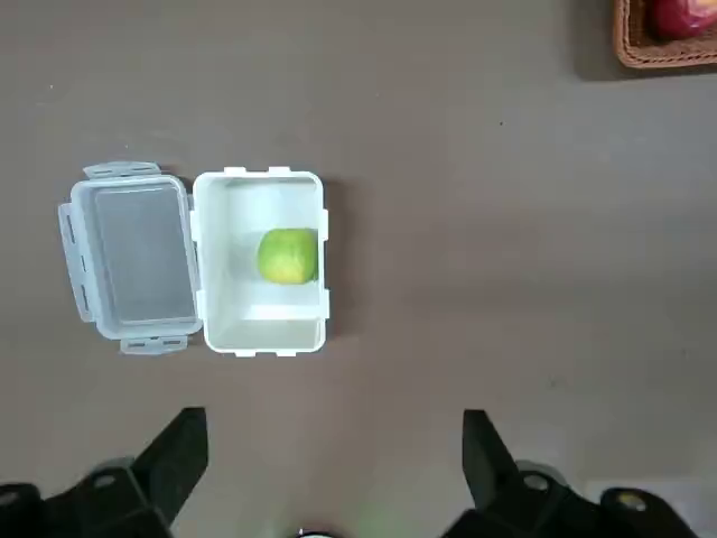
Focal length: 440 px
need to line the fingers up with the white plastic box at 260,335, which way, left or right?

Left, I think.

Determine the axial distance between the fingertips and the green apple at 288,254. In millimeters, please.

Estimated 381 mm.

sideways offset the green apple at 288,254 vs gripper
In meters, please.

0.086 m to the left, roughly.

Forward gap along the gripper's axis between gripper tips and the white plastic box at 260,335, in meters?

0.416 m or so.

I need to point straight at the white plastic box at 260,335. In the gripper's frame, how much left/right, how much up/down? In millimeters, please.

It's 133 mm to the left and 84 mm down in the gripper's frame.

